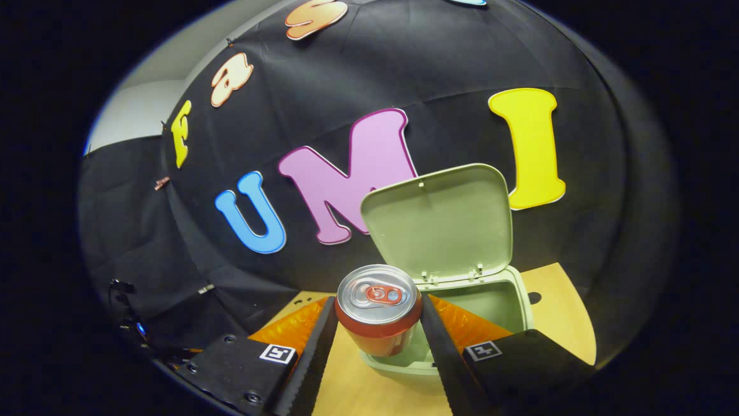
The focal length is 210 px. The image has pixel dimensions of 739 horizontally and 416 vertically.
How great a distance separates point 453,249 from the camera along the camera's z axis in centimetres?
25.4

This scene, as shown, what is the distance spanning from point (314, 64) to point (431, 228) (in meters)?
0.466

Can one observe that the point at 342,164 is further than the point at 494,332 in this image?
Yes

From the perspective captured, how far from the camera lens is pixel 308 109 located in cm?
40.4

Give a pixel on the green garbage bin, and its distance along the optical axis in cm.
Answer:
(477,308), 29.7 cm

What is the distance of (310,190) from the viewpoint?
1.646 ft

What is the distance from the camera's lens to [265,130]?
0.459m

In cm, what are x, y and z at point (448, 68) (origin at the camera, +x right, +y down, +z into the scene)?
(14.5, -30.3, 28.1)

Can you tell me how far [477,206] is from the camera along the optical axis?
0.693 feet

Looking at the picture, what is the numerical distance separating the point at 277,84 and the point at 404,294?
0.564 metres

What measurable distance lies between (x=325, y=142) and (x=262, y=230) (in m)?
0.419

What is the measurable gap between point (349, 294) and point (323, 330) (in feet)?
0.123

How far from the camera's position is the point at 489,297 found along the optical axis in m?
0.277

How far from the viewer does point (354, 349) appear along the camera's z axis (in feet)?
1.424

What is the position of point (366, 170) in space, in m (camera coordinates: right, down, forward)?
(-0.006, -0.090, 0.432)

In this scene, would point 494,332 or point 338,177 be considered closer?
point 494,332

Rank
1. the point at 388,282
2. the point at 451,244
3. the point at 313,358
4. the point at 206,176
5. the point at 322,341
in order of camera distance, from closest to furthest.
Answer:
the point at 313,358 < the point at 322,341 < the point at 388,282 < the point at 451,244 < the point at 206,176

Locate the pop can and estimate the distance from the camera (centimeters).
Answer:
(378, 308), 11.6 centimeters

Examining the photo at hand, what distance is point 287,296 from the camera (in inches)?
33.99
